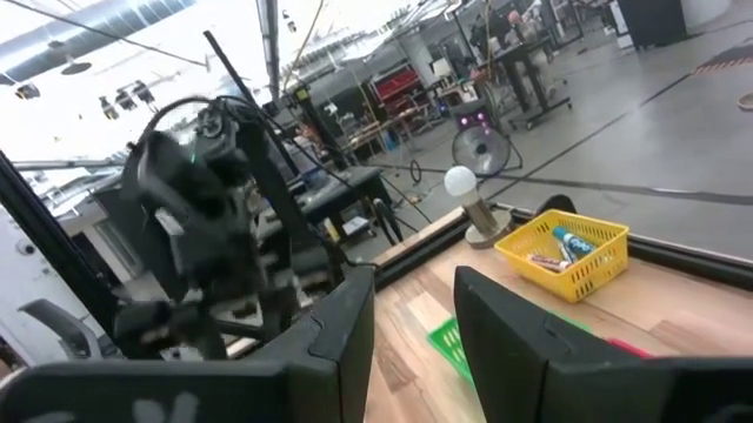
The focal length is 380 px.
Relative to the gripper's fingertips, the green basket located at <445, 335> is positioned 2.8in to the right, 9.7in down and 11.3in forward.
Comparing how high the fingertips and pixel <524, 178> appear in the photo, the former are lower.
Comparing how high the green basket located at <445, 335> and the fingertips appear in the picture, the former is lower.
